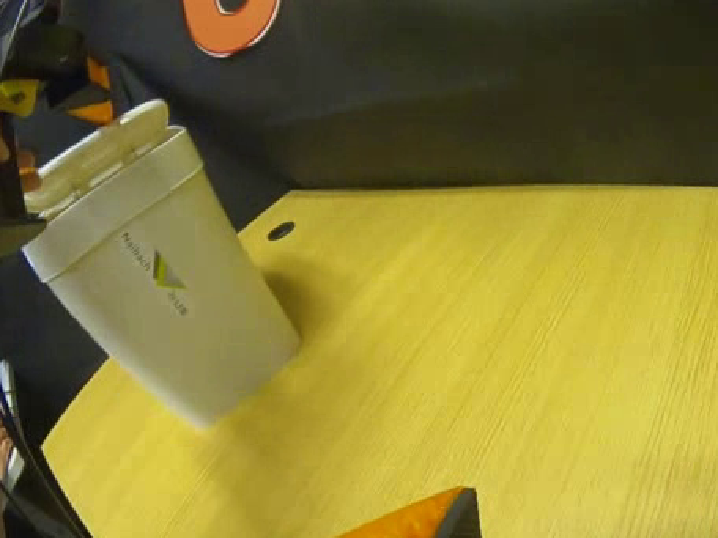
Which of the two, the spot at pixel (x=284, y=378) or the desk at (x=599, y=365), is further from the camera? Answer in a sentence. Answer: The spot at pixel (x=284, y=378) is more distant.
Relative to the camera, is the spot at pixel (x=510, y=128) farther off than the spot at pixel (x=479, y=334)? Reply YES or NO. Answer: YES.
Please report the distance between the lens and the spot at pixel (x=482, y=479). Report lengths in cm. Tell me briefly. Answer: Maybe 33.0 cm.
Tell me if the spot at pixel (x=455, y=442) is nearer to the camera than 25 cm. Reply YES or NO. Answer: NO.
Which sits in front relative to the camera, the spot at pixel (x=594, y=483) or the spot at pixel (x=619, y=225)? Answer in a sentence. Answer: That would be the spot at pixel (x=594, y=483).
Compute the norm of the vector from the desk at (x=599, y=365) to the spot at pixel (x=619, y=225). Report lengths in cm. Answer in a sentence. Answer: My estimate is 21.2 cm.
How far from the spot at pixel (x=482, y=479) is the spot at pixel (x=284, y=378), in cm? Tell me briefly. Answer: roughly 26.9 cm
